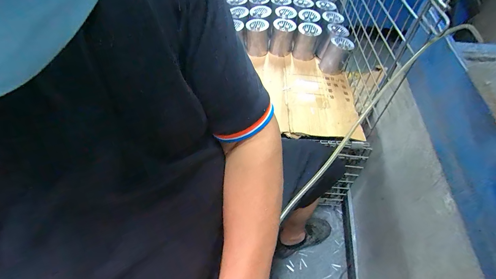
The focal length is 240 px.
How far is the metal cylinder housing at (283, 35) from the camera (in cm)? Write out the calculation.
Endpoints: (286, 19), (280, 57)
Physical size ≈ 15.4 cm
Size in the image = √((286 - 280)² + (57 - 19)²) = 38 px
Depth = focal length · physical size / size in the image = 240 · 15.4 / 38 = 97.3 cm
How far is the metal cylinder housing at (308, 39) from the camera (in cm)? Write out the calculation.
Endpoints: (311, 22), (301, 60)
Physical size ≈ 15.4 cm
Size in the image = √((311 - 301)² + (60 - 22)²) = 39 px
Depth = focal length · physical size / size in the image = 240 · 15.4 / 39 = 94.8 cm
